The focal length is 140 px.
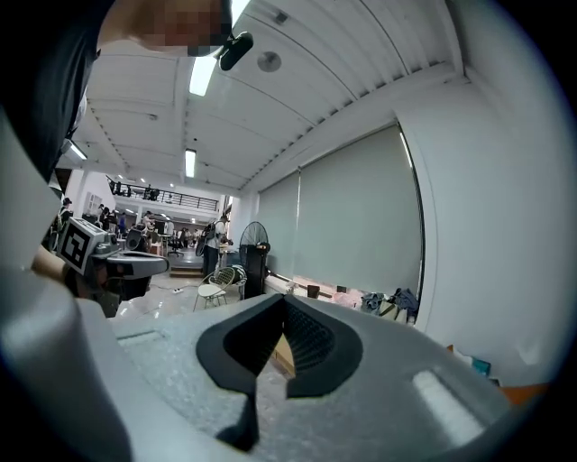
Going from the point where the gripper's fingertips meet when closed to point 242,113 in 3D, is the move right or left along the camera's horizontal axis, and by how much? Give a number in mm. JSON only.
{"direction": "left", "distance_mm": 598}

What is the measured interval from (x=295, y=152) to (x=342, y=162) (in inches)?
32.29

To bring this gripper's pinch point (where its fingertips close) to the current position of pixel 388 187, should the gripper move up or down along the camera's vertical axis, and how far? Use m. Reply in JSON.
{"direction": "up", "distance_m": 0.498}

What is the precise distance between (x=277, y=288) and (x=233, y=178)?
9.733ft

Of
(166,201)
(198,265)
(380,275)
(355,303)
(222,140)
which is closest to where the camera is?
(380,275)

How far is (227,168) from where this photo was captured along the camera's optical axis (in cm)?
292.3

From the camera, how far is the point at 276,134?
1932 mm

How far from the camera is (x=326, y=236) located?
5.893ft

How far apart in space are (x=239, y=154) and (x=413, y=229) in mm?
2937

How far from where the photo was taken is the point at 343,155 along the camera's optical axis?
5.493 feet

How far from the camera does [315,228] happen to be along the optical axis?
6.470ft

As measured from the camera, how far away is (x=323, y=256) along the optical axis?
180.9 cm

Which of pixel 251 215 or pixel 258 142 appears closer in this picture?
pixel 258 142

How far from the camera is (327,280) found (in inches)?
67.18

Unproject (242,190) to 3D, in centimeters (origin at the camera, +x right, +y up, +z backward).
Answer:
(-141.2, 121.2, -405.9)

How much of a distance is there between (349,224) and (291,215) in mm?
1114

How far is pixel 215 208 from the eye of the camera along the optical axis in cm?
452.3

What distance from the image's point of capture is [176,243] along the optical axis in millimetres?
3880

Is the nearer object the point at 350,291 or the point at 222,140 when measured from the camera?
the point at 350,291

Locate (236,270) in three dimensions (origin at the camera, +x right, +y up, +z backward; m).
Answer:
(-0.783, -0.617, -1.997)

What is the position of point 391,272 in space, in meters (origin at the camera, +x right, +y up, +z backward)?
(1.016, -0.411, -1.128)

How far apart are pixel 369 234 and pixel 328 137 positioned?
1353mm

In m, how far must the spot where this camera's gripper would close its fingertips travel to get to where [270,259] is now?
2.83

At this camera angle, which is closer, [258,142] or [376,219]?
[376,219]

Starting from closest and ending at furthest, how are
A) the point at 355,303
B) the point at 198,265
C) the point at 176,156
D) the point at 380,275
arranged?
1. the point at 380,275
2. the point at 355,303
3. the point at 176,156
4. the point at 198,265

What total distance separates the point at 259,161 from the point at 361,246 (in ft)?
8.21

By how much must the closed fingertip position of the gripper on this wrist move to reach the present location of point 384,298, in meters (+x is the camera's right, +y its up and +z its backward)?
(0.912, -0.585, -0.949)
